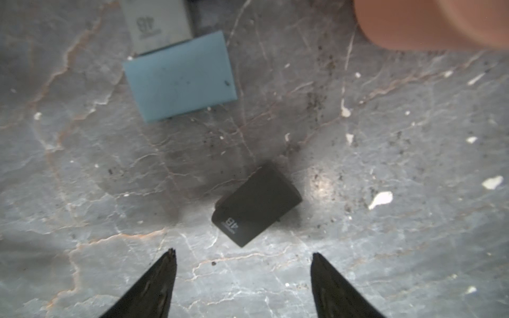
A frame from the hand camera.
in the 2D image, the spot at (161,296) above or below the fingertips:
Below.
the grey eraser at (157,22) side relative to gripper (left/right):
Left.
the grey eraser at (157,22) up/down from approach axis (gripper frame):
10.2 centimeters up.
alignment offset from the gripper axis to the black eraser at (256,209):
0.5 centimeters right and 2.2 centimeters up.
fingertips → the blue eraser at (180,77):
9.0 centimeters.
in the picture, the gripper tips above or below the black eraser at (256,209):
Below.
